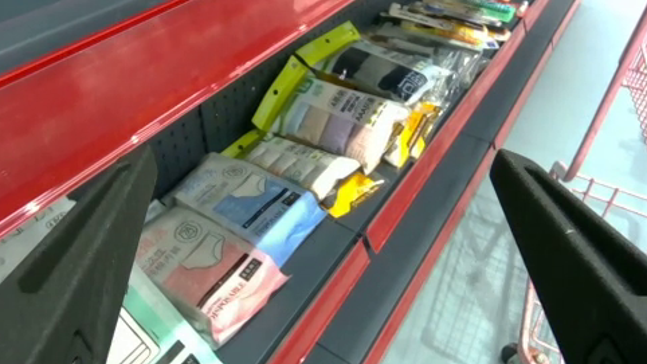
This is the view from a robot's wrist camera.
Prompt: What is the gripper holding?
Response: Nothing

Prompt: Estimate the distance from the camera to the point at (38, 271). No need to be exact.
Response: approx. 3 inches

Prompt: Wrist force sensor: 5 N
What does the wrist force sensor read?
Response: 5 N

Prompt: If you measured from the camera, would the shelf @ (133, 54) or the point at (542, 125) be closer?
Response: the shelf @ (133, 54)

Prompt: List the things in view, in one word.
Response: Packages

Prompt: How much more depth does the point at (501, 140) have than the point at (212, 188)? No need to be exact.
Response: approx. 35 inches

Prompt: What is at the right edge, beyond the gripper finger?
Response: It is a shopping cart with a wire frame.

